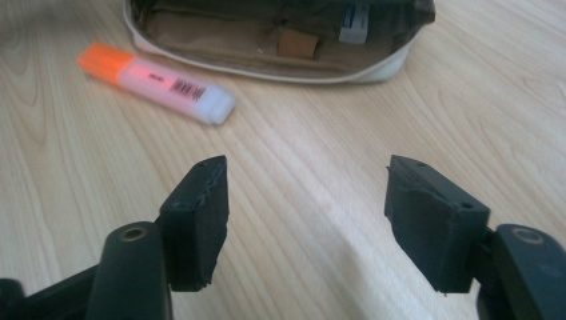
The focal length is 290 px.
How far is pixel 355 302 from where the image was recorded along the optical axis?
0.443 ft

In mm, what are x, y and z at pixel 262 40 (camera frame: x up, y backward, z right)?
(87, -212, -15)

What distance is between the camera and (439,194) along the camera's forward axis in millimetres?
74

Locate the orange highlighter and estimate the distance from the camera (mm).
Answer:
(156, 83), 190 mm

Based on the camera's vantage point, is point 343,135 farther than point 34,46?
No

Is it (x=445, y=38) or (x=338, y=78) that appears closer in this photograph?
(x=338, y=78)

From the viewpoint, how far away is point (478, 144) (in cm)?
16.8

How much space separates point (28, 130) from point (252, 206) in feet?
0.55

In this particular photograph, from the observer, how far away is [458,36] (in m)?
0.21

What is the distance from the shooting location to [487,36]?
0.21 meters

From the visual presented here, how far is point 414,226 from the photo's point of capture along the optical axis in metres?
0.08

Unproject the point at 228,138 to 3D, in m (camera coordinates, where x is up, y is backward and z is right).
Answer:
(0.014, -0.183, -0.034)

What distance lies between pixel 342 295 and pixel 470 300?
56mm

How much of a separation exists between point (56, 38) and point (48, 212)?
162mm

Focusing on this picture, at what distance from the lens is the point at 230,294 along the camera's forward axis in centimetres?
14.0

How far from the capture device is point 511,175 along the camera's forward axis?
0.16 m

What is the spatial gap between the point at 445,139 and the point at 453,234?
12.1 cm

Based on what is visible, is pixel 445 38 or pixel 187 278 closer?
pixel 187 278
